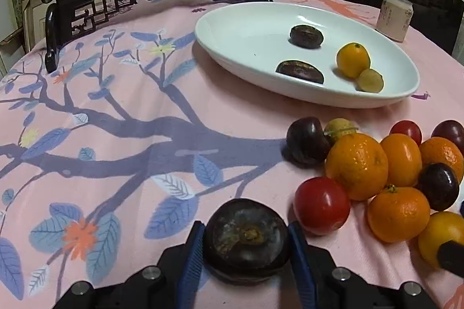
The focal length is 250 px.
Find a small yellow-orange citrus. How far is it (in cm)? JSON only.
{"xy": [353, 60], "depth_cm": 20.7}
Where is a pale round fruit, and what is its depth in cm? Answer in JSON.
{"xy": [369, 81], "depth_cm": 19.9}
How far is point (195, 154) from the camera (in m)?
0.16
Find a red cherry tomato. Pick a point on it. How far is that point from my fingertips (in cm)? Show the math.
Where the fingertips would meet: pixel (244, 228), depth ≈ 13.1 cm
Red cherry tomato: pixel (320, 206), depth ≈ 11.8 cm
Ahead = object depth − fingertip depth = 11.8 − 13.1 = -1.3 cm
Right of the fingertips ≈ 3.8 cm
Down from the fingertips ≈ -1.4 cm
Total distance = √(ahead² + right² + down²) = √((-1.3)² + 3.8² + (-1.4)²) = 4.3 cm
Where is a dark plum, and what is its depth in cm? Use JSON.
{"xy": [439, 186], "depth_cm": 11.1}
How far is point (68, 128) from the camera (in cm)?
17.5
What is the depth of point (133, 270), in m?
0.11
